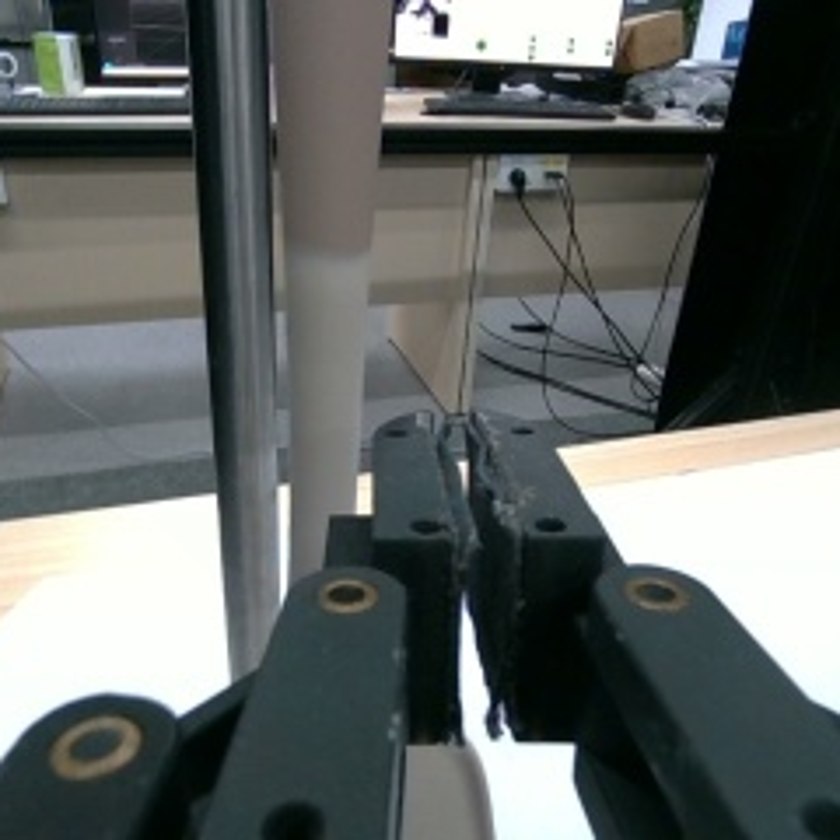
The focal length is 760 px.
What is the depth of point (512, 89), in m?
2.03
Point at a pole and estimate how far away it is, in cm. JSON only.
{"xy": [236, 351], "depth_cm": 19.8}
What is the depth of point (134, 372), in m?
2.35
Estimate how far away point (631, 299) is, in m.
1.96
